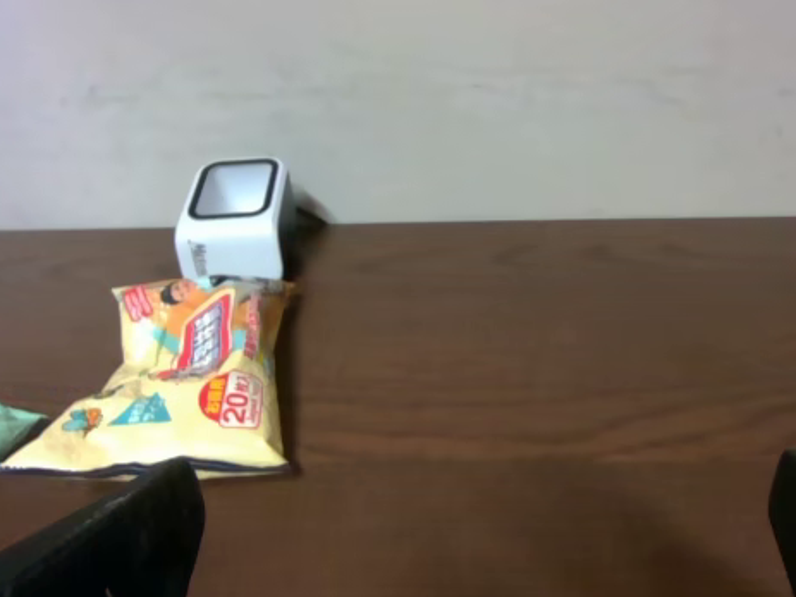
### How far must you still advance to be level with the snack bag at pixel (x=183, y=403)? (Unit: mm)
178 millimetres

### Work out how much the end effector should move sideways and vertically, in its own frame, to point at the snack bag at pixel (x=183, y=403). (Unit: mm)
left: 160 millimetres / down: 100 millimetres

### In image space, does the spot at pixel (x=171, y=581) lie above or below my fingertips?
below

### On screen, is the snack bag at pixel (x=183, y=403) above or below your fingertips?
above

